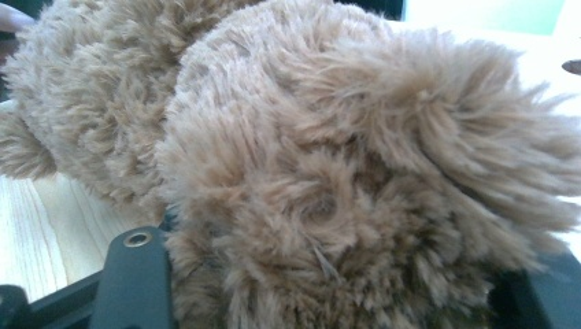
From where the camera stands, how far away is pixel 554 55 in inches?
12.52

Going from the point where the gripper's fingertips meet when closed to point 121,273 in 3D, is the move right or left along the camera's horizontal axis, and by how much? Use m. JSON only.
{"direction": "left", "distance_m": 0.043}

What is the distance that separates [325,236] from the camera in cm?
6.5

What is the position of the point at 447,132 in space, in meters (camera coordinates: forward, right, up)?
(0.062, 0.033, 0.007)

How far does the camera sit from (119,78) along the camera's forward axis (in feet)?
0.48

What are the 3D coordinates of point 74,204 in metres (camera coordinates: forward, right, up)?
(0.204, -0.148, -0.028)

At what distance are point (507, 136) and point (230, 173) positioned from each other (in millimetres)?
61

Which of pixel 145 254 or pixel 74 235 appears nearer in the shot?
pixel 145 254

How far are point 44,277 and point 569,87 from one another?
418mm

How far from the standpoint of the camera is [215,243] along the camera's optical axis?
71mm

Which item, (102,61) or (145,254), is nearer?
(145,254)

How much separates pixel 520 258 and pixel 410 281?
0.073 feet

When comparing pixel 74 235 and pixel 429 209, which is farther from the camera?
pixel 74 235

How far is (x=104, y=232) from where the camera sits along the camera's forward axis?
18.2cm

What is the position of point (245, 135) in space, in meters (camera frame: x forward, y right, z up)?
(0.074, -0.011, 0.007)

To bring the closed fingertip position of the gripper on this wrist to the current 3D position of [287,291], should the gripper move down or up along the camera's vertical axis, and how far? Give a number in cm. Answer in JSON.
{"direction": "down", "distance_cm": 2.1}

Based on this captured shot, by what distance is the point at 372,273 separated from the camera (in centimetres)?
6.4

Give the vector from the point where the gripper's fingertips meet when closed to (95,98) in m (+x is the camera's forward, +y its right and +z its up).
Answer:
(0.041, -0.110, 0.041)

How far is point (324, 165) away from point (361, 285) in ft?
0.09

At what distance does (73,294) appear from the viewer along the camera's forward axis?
0.07 metres

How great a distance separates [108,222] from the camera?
18.8 centimetres

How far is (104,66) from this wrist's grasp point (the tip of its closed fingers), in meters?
0.12

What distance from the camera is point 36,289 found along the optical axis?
155 millimetres

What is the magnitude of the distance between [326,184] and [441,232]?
0.086 feet
